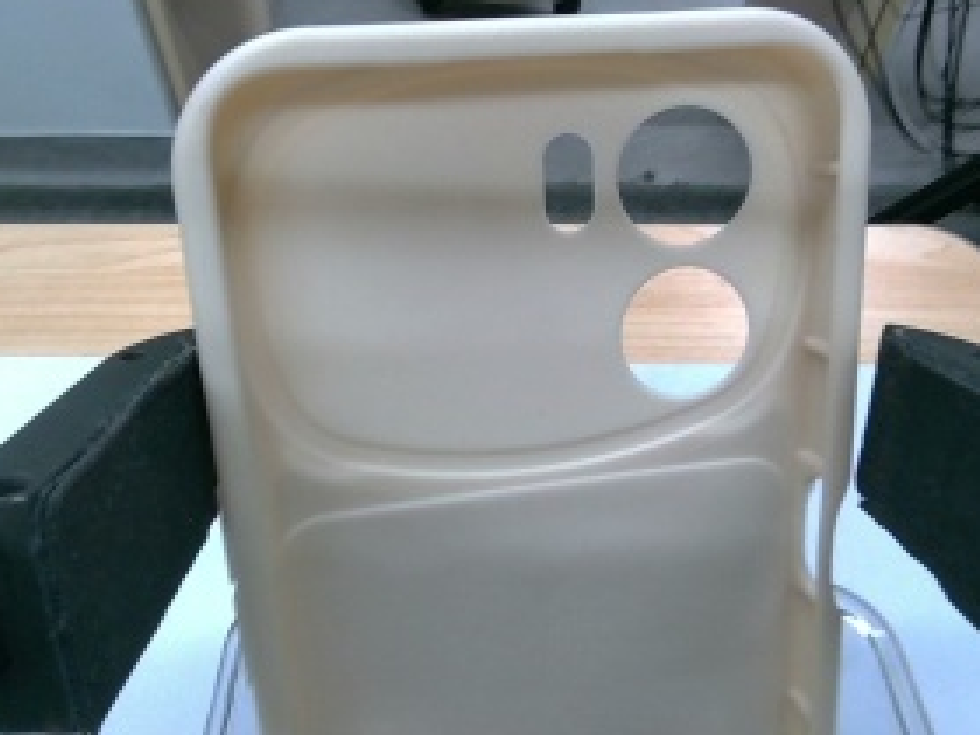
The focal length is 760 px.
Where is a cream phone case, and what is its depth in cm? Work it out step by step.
Position in the image: (526, 421)
Edges: (201, 371), (855, 371)
Span in the image = 855 - 201 = 654 px
True span ≈ 7.2 cm
Distance from the camera = focal length × true span / span in the image = 760 × 7.2 / 654 = 8.4 cm
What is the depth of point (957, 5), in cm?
118.5
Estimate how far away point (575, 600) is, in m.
0.096
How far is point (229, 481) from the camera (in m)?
0.084
